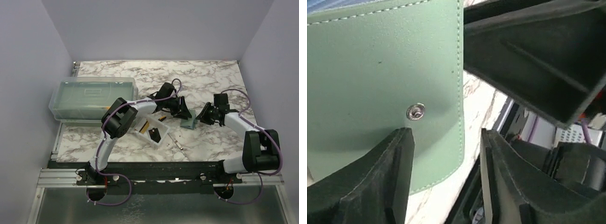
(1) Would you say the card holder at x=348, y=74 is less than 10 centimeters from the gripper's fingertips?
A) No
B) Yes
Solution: B) Yes
